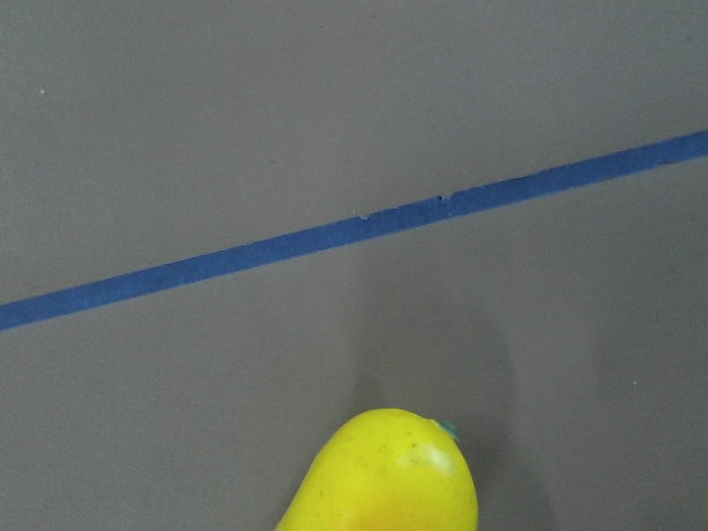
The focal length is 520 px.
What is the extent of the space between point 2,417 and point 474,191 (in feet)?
0.676

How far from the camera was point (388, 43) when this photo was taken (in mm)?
209

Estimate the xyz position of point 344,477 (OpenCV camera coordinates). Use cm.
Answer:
(-0.3, 6.6, 16.3)

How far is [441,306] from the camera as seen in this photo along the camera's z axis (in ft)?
0.668

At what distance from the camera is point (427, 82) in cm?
20.8

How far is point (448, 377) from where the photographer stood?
20.2 centimetres

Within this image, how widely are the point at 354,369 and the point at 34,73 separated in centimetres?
17.5

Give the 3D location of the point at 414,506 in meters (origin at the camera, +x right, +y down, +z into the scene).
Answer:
(0.018, 0.072, 0.156)

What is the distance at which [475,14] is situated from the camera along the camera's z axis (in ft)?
0.688

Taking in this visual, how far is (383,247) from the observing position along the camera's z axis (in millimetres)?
205

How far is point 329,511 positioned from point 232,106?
15.3 cm

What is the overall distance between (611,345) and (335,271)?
0.110m

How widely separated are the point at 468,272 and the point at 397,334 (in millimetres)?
37

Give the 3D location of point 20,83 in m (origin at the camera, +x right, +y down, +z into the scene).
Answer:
(-0.135, -0.073, 0.210)

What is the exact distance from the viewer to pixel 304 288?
20.5cm

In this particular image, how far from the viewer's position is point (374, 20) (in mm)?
210

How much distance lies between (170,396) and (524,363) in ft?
0.453

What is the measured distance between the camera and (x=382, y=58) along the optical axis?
20.9 cm
